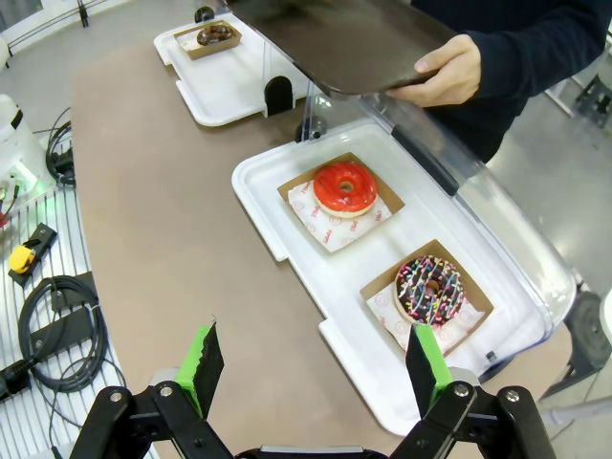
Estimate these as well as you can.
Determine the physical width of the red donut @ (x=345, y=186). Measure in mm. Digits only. 92
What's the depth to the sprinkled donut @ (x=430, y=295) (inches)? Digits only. 16.3
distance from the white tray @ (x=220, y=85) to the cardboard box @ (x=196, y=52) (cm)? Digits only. 14.2
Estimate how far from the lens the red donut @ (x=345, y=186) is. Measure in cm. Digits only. 49.9
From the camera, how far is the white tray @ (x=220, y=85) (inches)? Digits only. 26.1
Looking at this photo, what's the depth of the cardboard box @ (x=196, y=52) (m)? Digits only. 0.699
